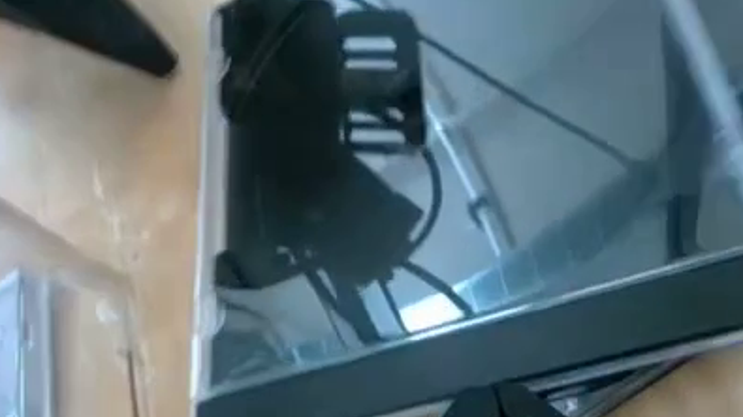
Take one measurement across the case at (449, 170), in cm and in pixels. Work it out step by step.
Physical span: about 14.8 cm
Edges: (199, 219), (742, 113)
Span in the image = sqrt((742 - 199)^2 + (219 - 113)^2) = 553 px
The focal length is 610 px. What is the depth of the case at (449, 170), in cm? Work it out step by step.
Distance from the camera = focal length * physical span / span in the image = 610 * 14.8 / 553 = 16.3 cm
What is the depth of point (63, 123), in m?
0.25
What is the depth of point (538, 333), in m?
0.13
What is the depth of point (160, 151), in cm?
21.6
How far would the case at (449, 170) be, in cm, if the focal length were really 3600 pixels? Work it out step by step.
Distance from the camera = focal length * physical span / span in the image = 3600 * 14.8 / 553 = 96.3 cm
